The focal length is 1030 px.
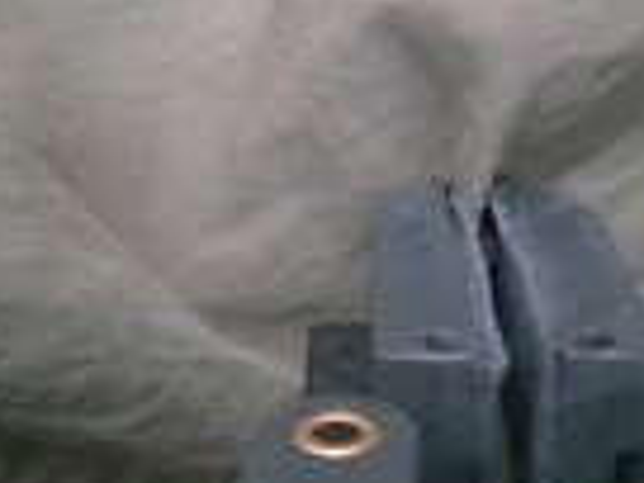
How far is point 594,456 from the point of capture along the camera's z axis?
7.6 centimetres

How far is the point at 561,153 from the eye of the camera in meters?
0.102

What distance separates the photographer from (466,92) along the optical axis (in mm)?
101

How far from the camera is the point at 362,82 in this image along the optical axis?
10.4cm
